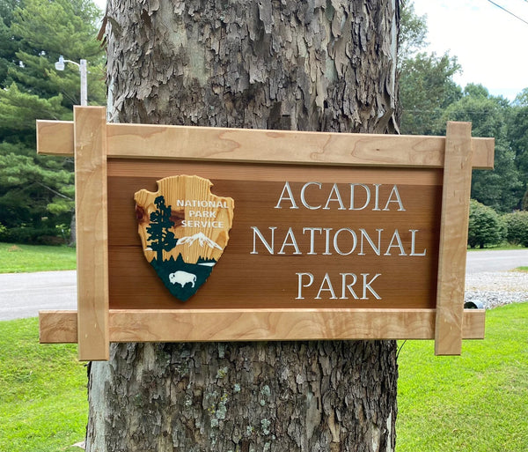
**Question:** Estimate the camera's range to the spot at pixel (218, 329).
**Answer:** 106.1 cm

**Question:** Estimate the camera's range to the vertical wood post at (91, 232).
**Answer:** 104.4 cm

**Question:** Estimate the camera's range to the horizontal wood plank at (262, 145).
**Answer:** 106.6 cm

**Question:** Estimate the camera's range to the wood sign frame at (255, 152).
**Answer:** 106.6 cm

**Question:** Estimate the camera's range to the wooden sign at (266, 233).
**Answer:** 108.4 cm

**Question:** Estimate the camera's range to the spot at pixel (287, 333).
**Answer:** 107.4 cm

